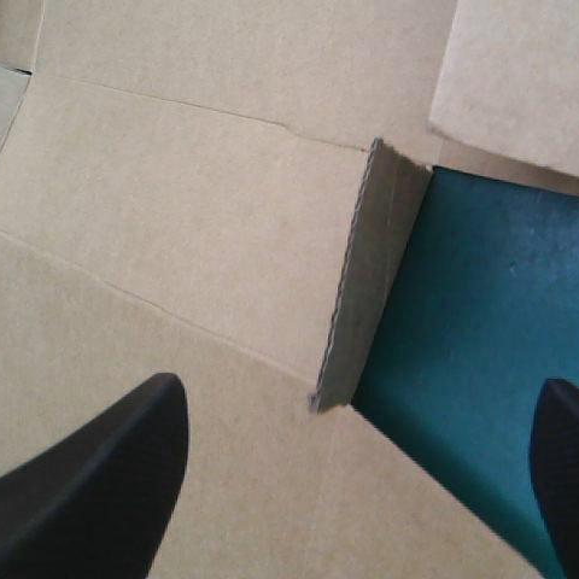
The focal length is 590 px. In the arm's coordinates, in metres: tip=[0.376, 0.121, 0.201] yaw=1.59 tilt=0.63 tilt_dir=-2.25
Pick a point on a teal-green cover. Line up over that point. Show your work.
Teal-green cover: pixel (548, 303)
Where the gripper would land: (508, 356)
Error right in the picture ≈ 0.014 m
Error up in the picture ≈ 0.021 m
Picture right, in the arm's axes = (cos(yaw), sin(yaw)) = (cos(1.59), sin(1.59)) = (-0.019, 1.000)
Picture up, in the arm's axes = (-sin(yaw), cos(yaw)) = (-1.000, -0.019)
Move = error right × picture right + error up × picture up = 0.014 × (-0.019, 1.000) + 0.021 × (-1.000, -0.019) = (-0.021, 0.014) m
New position = tip + move = (0.376, 0.121) + (-0.021, 0.014) = (0.355, 0.135) m
Length of the move = √((-0.021)² + 0.014²) = 0.025 m
Already lined up (within 0.02 m)? 0.025 ≥ 0.02, so no
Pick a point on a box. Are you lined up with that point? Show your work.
Box: pixel (186, 205)
Where the gripper would land: (508, 356)
Error right in the picture ≈ -0.166 m
Error up in the picture ≈ 0.064 m
Picture right, in the arm's axes = (cos(yaw), sin(yaw)) = (cos(1.59), sin(1.59)) = (-0.019, 1.000)
Picture up, in the arm's axes = (-sin(yaw), cos(yaw)) = (-1.000, -0.019)
Move = error right × picture right + error up × picture up = -0.166 × (-0.019, 1.000) + 0.064 × (-1.000, -0.019) = (-0.061, -0.167) m
New position = tip + move = (0.376, 0.121) + (-0.061, -0.167) = (0.315, -0.046) m
Length of the move = √((-0.061)² + (-0.167)²) = 0.178 m
Lined up (within 0.02 m)? 0.178 ≥ 0.02, so no
